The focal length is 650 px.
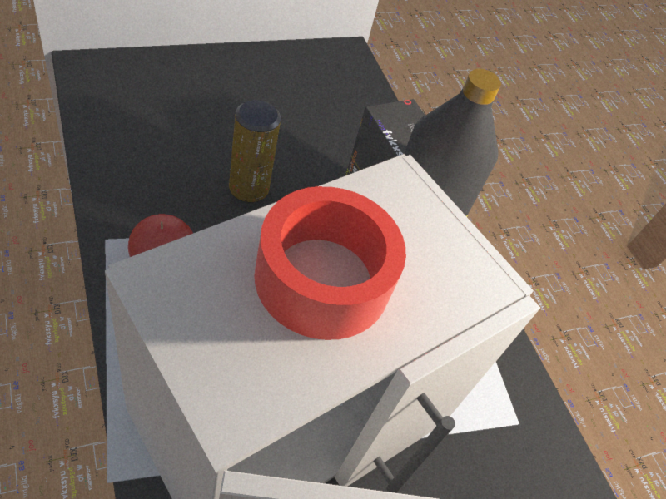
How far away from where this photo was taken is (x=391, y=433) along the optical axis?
56.9 centimetres

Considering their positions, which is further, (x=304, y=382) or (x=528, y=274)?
(x=528, y=274)

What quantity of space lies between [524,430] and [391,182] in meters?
0.347

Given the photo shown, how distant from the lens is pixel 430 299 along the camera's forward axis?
507mm

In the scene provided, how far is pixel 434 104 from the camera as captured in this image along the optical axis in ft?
7.350

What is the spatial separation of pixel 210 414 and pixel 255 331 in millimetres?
68

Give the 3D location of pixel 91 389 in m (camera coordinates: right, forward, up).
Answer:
(-0.526, 1.427, -0.306)

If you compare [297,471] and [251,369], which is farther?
[297,471]

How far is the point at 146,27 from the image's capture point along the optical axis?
0.976 m

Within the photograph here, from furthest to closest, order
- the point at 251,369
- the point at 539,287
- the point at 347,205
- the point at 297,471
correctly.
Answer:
the point at 539,287 → the point at 297,471 → the point at 347,205 → the point at 251,369

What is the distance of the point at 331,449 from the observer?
0.667 metres

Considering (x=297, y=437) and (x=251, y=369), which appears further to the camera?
(x=297, y=437)

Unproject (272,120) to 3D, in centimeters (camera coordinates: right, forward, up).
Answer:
(-7.0, 76.1, 15.1)

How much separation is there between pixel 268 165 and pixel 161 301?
376 millimetres

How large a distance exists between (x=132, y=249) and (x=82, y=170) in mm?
186

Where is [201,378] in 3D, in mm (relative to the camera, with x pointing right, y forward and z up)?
(-87, 433, -86)

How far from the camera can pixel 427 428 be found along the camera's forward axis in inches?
26.43

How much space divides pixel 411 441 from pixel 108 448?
0.302 m

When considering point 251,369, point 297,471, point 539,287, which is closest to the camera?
point 251,369

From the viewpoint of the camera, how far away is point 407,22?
250.9cm

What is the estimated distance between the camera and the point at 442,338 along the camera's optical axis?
488mm

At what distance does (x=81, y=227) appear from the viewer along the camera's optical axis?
2.571 ft

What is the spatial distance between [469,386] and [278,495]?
0.274 metres
